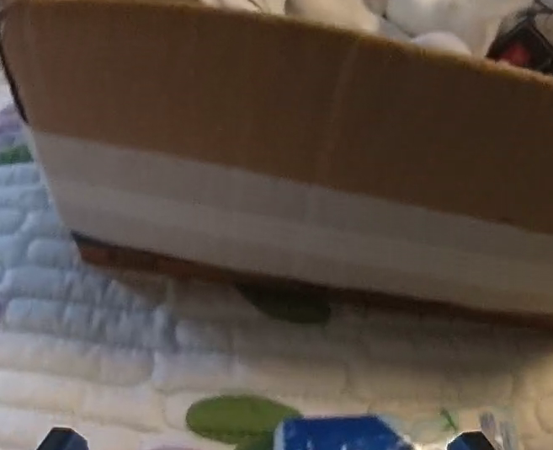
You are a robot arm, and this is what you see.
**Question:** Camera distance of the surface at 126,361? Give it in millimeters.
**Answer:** 160 mm.

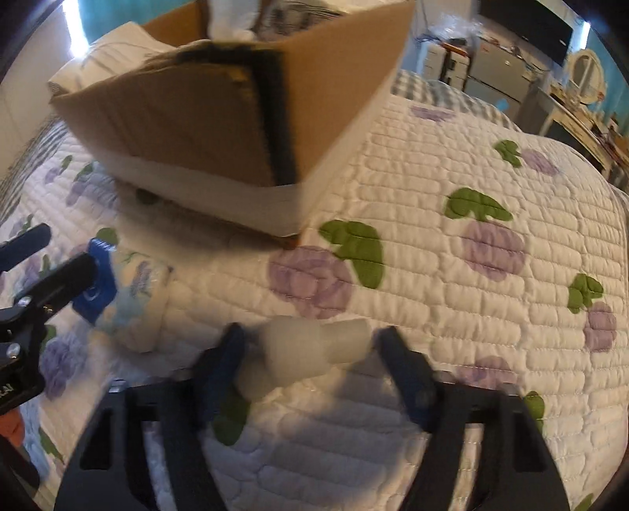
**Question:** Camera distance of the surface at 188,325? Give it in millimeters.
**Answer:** 117 mm.

